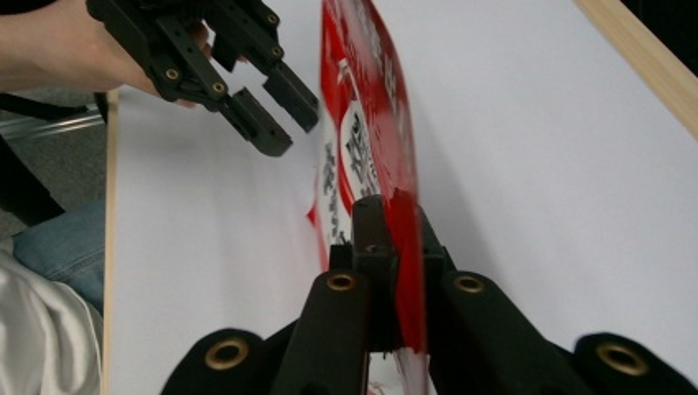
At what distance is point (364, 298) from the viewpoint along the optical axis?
67 mm

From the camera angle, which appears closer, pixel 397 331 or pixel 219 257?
pixel 397 331

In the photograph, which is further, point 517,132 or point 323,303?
point 517,132

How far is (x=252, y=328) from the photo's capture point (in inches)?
10.05

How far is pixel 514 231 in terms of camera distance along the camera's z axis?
11.09 inches

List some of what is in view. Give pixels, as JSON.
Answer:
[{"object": "red film", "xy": [404, 204]}]

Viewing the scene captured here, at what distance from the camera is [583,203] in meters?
0.293

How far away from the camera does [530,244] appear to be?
0.909 ft

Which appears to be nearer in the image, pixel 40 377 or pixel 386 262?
pixel 386 262

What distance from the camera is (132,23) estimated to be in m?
0.176

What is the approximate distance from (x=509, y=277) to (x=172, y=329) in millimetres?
250

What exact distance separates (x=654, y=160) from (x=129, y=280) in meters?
0.448

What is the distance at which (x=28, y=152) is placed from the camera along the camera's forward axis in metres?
1.075

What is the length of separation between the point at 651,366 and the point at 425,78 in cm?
34.2

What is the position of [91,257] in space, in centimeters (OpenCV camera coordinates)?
(-28.0, 6.5, 38.6)

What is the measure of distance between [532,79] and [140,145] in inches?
15.11

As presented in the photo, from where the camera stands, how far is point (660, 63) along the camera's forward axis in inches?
15.06

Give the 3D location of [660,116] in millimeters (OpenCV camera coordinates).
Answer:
(292, -76, 333)
